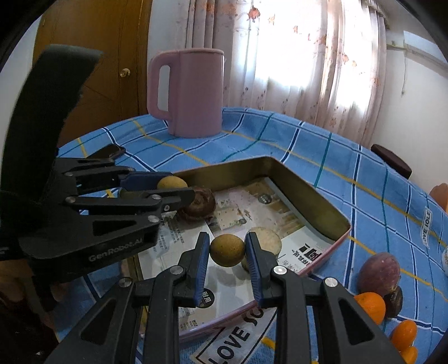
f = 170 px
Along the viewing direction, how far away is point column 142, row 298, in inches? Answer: 2.4 in from the camera.
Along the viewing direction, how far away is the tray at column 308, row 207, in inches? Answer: 7.4 in from the camera.
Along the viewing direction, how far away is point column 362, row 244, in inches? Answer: 6.5 in from the camera.
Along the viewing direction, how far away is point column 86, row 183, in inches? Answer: 4.2 in from the camera.
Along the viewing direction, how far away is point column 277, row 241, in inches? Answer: 5.4 in from the camera.
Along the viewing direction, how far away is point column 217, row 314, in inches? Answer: 4.4 in from the camera.
